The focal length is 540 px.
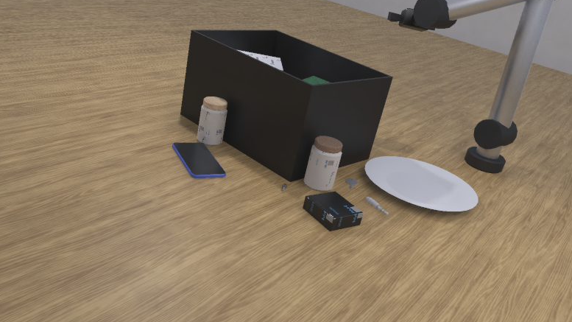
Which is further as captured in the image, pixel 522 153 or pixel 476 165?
pixel 522 153

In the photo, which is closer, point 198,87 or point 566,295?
point 566,295

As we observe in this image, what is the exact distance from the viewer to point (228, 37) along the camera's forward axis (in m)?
1.410

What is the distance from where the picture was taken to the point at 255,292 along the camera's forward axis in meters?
0.817

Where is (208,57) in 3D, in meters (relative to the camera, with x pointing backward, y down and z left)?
(-1.294, -0.247, 0.184)

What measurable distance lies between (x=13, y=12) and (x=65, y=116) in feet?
3.184

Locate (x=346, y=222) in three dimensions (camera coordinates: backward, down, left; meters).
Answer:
(-1.041, 0.117, -0.116)

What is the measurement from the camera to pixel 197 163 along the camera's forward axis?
3.775 feet

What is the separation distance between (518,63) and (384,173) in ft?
1.494

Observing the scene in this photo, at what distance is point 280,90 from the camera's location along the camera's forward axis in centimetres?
115.4

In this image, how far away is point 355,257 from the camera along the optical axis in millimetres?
962

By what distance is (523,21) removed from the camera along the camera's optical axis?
136.7 cm

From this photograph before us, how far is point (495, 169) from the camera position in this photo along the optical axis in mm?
1479

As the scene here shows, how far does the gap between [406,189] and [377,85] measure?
251 mm

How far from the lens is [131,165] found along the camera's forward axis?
110.1cm

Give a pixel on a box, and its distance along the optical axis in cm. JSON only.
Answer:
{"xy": [333, 211], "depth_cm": 104.0}

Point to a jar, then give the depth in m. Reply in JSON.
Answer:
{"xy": [212, 121], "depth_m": 1.235}

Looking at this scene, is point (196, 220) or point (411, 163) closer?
point (196, 220)

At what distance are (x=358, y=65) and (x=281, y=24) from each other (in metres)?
1.557

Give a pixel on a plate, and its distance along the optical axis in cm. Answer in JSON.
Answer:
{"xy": [421, 183], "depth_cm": 131.2}
